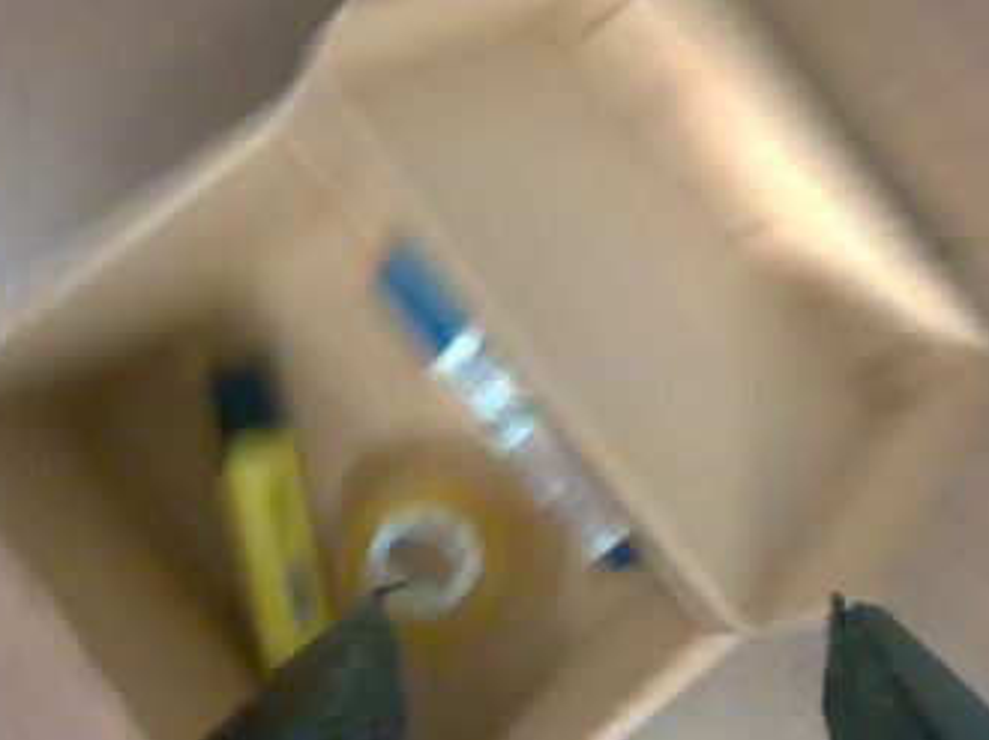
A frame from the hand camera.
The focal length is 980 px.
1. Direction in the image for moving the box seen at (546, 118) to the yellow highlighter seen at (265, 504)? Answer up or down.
down
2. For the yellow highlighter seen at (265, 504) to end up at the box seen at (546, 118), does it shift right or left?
right
